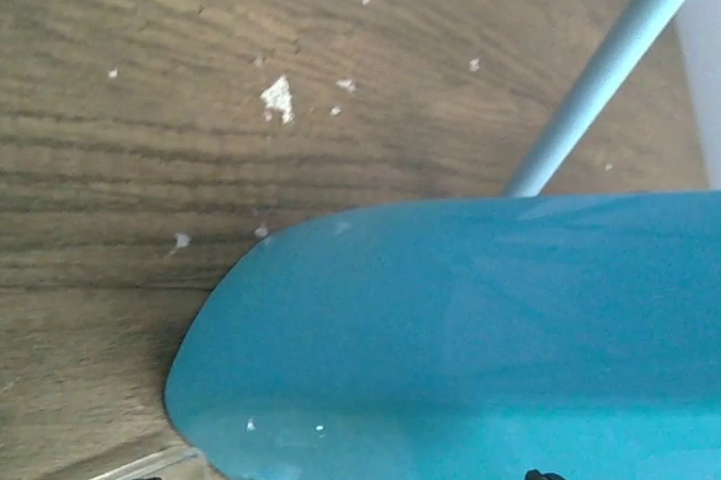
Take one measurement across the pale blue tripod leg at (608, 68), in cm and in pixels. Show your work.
Physical size: about 1.4 cm
Endpoints: (592, 56), (625, 81)
Size in pixels = sqrt((625 - 592)^2 + (81 - 56)^2) = 41 px
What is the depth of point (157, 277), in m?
0.181
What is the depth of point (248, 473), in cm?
17.1
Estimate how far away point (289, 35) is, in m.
0.237
